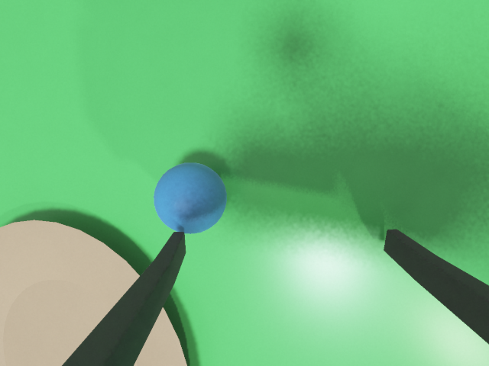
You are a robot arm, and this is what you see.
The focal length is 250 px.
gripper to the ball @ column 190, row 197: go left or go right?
left
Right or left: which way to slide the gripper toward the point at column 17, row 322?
left
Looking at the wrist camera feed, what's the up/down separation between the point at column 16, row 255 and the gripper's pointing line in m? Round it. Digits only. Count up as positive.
-0.04
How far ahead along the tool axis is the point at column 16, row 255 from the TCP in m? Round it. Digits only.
0.06
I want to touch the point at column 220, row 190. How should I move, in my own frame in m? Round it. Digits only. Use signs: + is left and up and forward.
(0.03, 0.02, 0.01)
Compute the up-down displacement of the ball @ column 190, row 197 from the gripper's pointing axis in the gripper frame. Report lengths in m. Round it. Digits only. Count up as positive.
0.02
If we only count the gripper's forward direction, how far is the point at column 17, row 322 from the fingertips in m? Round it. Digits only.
0.06
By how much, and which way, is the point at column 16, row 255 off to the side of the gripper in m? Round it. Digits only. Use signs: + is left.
0.19
